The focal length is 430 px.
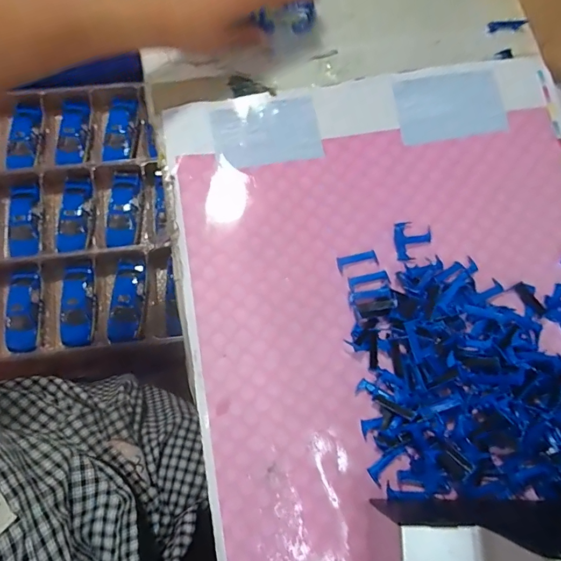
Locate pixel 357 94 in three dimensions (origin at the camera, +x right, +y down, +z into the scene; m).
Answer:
(0.078, -0.192, 0.459)

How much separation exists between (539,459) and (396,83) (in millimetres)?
378

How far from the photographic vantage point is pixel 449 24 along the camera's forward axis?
0.49m

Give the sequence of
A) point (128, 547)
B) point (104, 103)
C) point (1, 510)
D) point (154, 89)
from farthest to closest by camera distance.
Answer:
point (104, 103), point (154, 89), point (128, 547), point (1, 510)

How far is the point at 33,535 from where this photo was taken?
0.25m

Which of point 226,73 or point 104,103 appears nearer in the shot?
point 226,73

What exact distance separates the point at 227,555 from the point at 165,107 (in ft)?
1.40

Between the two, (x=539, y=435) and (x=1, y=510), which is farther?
(x=539, y=435)

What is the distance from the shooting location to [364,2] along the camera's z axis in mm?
504

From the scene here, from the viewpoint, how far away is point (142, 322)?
63.9 centimetres

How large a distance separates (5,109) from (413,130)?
0.71m

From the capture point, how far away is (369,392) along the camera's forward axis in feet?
1.23

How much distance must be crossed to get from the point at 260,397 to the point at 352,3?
443 millimetres

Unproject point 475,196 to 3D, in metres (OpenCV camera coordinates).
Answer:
(0.192, -0.083, 0.440)

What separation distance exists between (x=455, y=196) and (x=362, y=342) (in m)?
0.18

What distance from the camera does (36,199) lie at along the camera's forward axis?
0.69 m

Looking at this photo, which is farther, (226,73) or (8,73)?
(226,73)

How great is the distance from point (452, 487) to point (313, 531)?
0.12 metres

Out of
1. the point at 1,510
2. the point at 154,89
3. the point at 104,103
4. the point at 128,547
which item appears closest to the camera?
the point at 1,510

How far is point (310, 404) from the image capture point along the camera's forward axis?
373 millimetres

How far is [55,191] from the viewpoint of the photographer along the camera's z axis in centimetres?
71.2

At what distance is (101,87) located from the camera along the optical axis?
0.75m

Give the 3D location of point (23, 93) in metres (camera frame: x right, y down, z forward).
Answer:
(-0.439, -0.318, 0.723)
